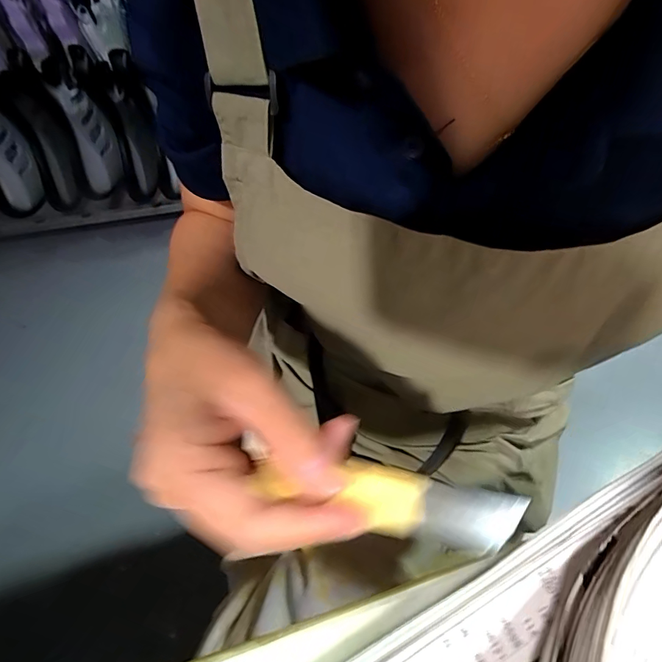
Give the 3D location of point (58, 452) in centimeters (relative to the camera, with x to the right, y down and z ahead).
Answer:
(-95.2, 42.6, 150.8)

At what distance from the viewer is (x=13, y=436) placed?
53.53 inches

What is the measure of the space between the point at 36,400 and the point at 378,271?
1591 millimetres

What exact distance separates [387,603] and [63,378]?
161.0cm

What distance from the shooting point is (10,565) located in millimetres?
1437

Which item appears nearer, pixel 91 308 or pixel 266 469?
pixel 266 469

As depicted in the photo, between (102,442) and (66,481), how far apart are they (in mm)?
178

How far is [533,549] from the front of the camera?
6.52 inches

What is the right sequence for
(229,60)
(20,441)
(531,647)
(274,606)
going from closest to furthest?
(531,647), (229,60), (274,606), (20,441)

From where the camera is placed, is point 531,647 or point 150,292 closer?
point 531,647

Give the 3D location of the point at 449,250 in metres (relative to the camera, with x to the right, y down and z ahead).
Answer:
(0.048, -0.032, 0.169)

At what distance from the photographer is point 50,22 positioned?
152.6 cm

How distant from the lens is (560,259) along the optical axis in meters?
0.154

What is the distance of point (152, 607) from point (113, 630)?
0.251 feet

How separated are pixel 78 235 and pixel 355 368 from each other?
5.022ft

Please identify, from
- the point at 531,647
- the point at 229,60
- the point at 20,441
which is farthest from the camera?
the point at 20,441

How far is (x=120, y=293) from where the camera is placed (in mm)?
1644

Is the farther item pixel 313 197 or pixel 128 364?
pixel 128 364

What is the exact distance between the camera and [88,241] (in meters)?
1.551

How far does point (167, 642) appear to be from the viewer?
864 millimetres

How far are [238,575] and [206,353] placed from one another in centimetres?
30.8

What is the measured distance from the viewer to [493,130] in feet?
0.553

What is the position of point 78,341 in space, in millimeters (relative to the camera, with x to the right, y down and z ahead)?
(-891, 39, 1532)
